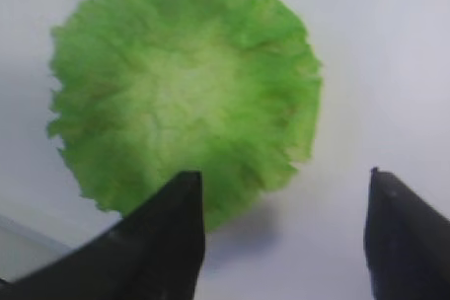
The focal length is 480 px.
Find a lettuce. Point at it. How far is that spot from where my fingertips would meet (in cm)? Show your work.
Where the fingertips would meet: at (284, 207), depth ~ 12.2 cm
Lettuce: at (186, 89), depth ~ 20.8 cm
Forward = object depth - fingertip depth = 20.8 - 12.2 = 8.6 cm
Right of the fingertips ~ -4.3 cm
Down from the fingertips ~ -3.3 cm
Total distance = sqrt(forward**2 + right**2 + down**2) = sqrt(8.6**2 + (-4.3)**2 + (-3.3)**2) = 10.2 cm
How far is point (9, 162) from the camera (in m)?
0.234
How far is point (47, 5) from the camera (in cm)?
22.9
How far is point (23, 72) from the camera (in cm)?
23.1
